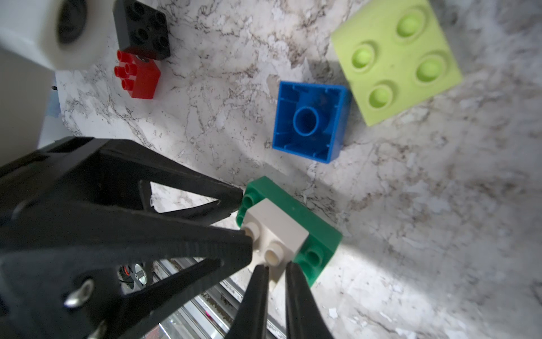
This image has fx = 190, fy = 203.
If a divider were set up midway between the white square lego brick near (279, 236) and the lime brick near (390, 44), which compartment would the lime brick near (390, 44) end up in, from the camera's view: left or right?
Right

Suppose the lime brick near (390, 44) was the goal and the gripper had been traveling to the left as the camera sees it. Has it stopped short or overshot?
Overshot

